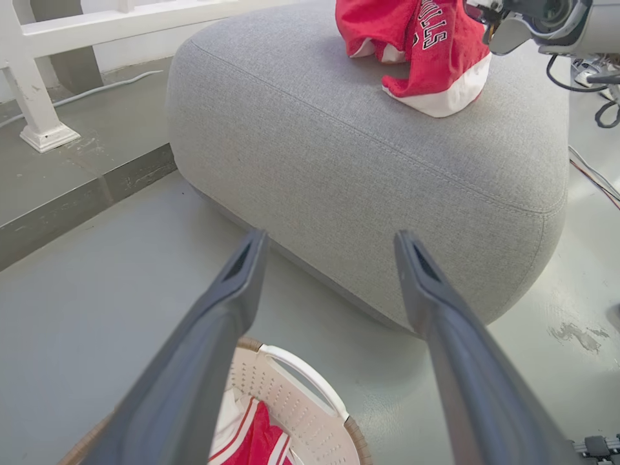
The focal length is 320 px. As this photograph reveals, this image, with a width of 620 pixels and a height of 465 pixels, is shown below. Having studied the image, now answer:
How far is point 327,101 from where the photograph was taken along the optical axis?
334 mm

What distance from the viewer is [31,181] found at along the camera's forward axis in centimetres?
49.8

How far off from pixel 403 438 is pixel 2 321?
57.3cm

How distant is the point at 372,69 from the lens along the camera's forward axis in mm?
355

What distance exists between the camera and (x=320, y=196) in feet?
1.185

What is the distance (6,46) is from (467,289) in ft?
2.285

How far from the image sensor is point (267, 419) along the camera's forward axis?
15.79 inches

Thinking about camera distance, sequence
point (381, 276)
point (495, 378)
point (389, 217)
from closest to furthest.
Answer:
point (495, 378)
point (389, 217)
point (381, 276)

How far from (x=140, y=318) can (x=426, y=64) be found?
495 millimetres

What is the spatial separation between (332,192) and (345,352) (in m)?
0.277

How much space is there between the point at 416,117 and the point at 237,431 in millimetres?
418

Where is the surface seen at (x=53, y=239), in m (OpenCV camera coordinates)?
(-0.420, 0.012, 0.518)

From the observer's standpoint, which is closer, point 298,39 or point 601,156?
point 298,39

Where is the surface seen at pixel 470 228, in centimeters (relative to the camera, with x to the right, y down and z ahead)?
(15.6, -0.4, 30.2)

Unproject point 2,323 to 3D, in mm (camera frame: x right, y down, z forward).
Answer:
(-419, 125, 426)

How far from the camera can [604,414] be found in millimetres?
506

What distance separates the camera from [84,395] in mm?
397

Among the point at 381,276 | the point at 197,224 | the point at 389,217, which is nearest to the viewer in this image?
the point at 389,217

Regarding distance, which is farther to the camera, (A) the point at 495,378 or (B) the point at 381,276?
(B) the point at 381,276

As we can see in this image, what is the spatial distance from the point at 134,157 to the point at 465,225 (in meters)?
0.559

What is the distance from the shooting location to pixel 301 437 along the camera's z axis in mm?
387

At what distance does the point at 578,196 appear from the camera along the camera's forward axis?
949 mm

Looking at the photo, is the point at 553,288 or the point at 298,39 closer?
the point at 298,39
